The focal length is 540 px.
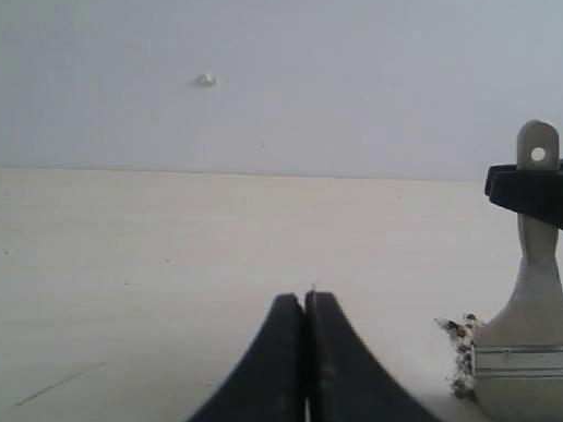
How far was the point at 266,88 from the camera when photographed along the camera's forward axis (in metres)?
0.680

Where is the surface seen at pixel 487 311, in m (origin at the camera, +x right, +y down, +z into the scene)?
(0.194, 0.095, 0.509)

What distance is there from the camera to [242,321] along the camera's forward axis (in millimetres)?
447

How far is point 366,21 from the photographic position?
2.174 ft

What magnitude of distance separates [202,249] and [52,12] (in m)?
0.290

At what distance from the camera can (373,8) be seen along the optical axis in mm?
656

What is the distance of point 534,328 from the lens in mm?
351

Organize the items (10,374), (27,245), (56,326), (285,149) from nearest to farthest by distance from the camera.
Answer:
(10,374) < (56,326) < (27,245) < (285,149)

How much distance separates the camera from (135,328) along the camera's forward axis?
421mm

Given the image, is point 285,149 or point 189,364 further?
point 285,149

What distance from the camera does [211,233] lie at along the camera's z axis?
580 mm

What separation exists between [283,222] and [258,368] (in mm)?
543

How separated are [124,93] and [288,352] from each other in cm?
59.6

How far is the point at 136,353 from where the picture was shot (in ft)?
1.300

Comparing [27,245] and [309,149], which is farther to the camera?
[309,149]

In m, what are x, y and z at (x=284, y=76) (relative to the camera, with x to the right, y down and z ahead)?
(0.003, -0.171, 0.676)

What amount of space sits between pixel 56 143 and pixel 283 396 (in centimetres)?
63.9

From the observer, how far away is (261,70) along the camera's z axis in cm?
66.3

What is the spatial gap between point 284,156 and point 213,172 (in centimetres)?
10.1

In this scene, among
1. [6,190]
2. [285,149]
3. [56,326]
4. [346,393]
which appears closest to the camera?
[346,393]

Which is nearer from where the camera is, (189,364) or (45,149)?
(189,364)

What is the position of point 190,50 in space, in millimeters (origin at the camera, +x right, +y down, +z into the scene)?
(-106, -187, 625)
